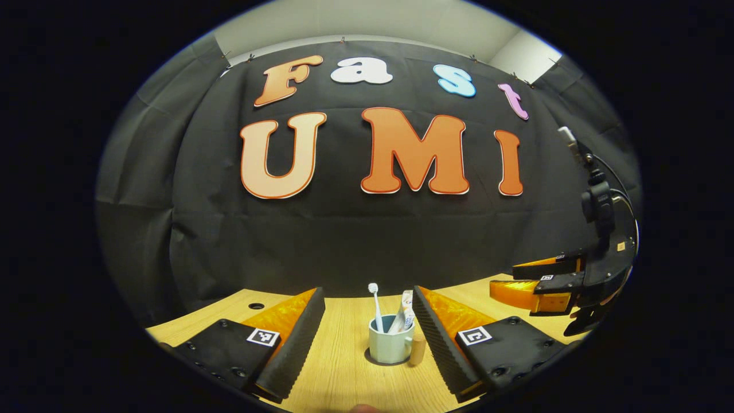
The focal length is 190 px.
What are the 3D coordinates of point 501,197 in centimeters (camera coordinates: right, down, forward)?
(54.3, -5.4, 58.7)

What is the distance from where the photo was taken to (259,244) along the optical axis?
544 mm

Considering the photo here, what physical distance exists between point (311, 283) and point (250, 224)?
0.317 metres

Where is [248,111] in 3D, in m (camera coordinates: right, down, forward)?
(-0.497, -0.462, 0.530)

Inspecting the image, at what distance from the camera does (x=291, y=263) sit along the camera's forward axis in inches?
21.70

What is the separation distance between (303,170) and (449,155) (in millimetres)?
502

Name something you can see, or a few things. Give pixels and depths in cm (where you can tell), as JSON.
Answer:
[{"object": "toothpaste tube", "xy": [406, 312]}, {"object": "white toothbrush", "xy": [376, 308]}, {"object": "pale blue-green cup", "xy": [390, 345], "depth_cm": 22.2}, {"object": "wooden desktop", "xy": [338, 367]}]

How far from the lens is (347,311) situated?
455 mm

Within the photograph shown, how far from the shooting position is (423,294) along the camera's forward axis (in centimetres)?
12.0

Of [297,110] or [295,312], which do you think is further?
[297,110]

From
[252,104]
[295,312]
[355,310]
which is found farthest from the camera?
[252,104]

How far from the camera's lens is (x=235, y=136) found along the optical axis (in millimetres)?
528

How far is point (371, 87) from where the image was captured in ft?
1.816

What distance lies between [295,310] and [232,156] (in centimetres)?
70.8

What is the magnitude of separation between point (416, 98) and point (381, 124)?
21.0cm

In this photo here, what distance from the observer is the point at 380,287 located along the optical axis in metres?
0.568

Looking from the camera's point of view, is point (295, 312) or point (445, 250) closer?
point (295, 312)

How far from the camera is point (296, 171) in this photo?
543 millimetres
